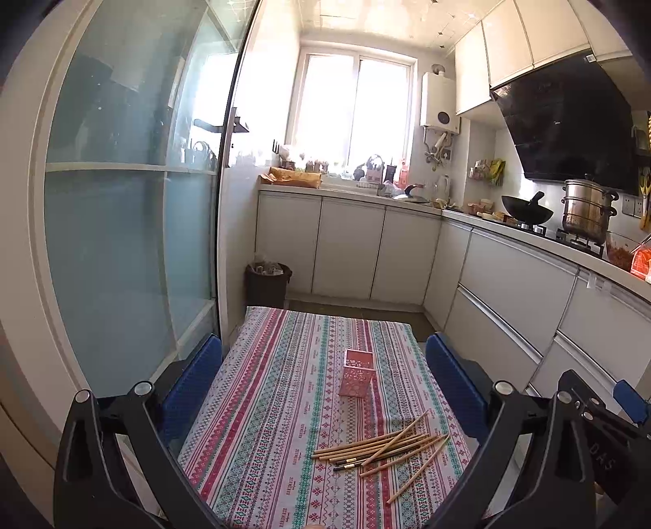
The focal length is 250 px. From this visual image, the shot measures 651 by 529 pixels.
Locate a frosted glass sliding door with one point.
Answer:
(122, 204)

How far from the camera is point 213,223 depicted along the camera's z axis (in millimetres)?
629

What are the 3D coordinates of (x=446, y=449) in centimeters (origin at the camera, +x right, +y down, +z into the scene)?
(27.0, 40.8, 39.4)

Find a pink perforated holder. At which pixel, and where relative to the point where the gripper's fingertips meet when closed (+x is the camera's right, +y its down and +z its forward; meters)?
(357, 372), offset (0.074, 0.214, 0.413)

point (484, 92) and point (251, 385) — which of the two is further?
point (484, 92)

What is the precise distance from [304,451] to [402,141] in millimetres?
2291

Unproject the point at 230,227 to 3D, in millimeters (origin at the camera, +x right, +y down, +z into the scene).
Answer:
(-441, -179, 1107)

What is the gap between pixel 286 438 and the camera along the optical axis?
419 mm

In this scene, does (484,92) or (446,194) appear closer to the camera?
(484,92)

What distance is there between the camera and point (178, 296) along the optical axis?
46.8 cm

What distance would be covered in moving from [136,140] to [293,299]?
5.014 feet

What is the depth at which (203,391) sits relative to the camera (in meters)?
0.085

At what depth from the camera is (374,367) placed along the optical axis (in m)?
0.691

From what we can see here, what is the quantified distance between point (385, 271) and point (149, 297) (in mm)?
1470

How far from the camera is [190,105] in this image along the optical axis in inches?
14.54

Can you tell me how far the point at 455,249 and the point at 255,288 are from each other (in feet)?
3.909

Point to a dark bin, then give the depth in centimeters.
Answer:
[266,281], 137.3 centimeters

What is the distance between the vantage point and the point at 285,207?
1.520 metres

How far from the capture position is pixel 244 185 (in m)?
1.197

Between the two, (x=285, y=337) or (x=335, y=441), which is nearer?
(x=335, y=441)
